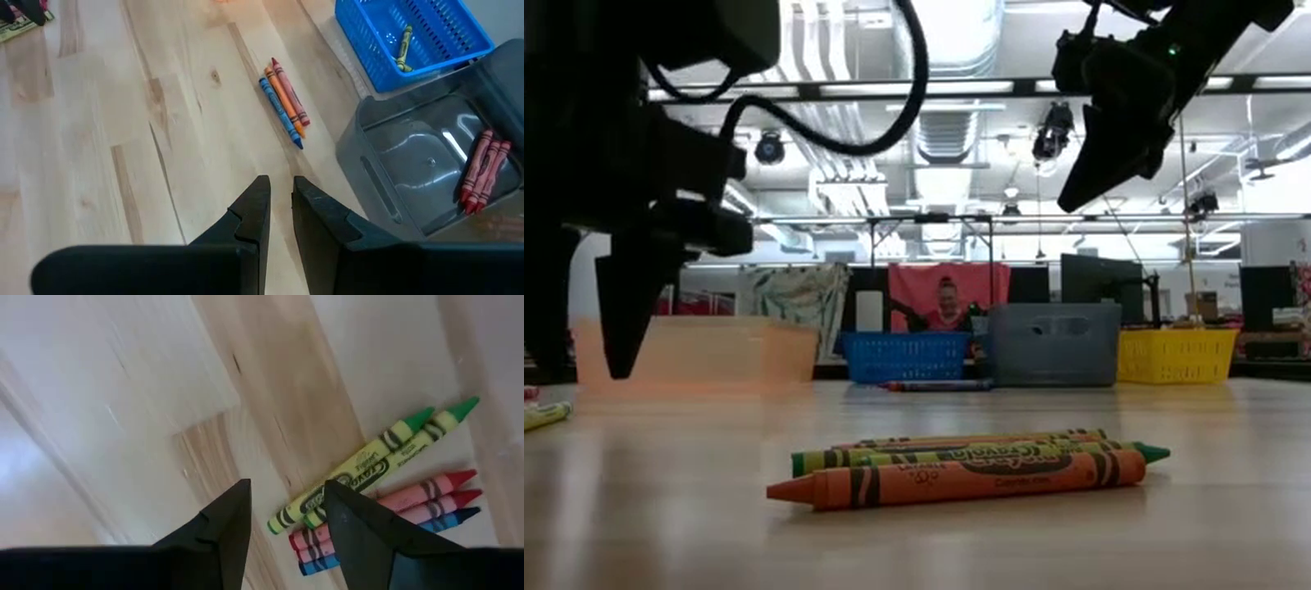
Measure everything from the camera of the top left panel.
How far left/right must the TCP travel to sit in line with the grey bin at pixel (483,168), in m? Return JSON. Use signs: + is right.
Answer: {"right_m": 0.216}
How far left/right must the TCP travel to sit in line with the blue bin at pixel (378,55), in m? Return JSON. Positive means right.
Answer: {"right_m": 0.110}
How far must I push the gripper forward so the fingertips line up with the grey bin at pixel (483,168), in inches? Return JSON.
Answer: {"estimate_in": 5.8}
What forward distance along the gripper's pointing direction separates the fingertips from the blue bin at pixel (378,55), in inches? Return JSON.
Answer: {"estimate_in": 7.5}
